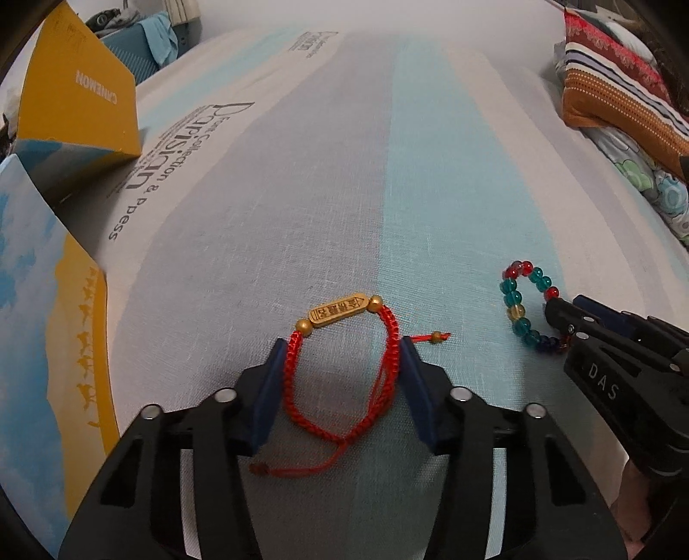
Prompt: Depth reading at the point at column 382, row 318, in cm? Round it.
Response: The camera sees the point at column 382, row 318 at a depth of 13 centimetres.

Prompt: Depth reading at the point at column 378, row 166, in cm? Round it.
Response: The camera sees the point at column 378, row 166 at a depth of 20 centimetres.

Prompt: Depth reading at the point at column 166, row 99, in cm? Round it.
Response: The camera sees the point at column 166, row 99 at a depth of 33 centimetres.

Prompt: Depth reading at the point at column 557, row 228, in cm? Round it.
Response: The camera sees the point at column 557, row 228 at a depth of 18 centimetres.

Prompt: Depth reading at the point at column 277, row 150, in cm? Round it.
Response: The camera sees the point at column 277, row 150 at a depth of 21 centimetres.

